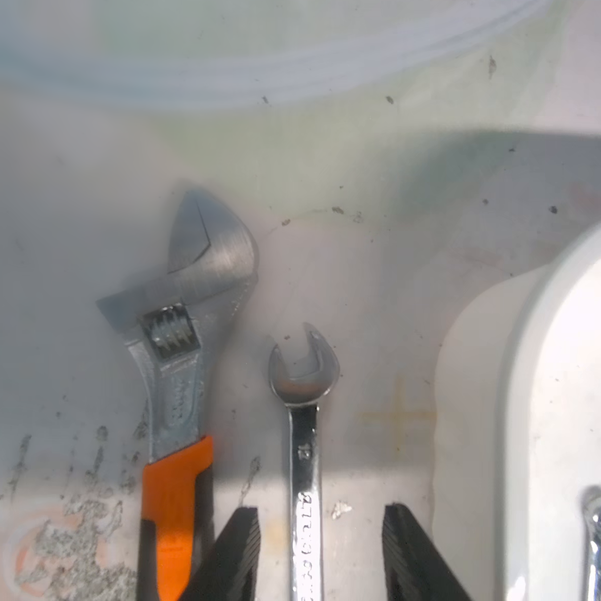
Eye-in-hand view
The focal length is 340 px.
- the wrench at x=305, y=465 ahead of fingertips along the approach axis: 1.2 inches.
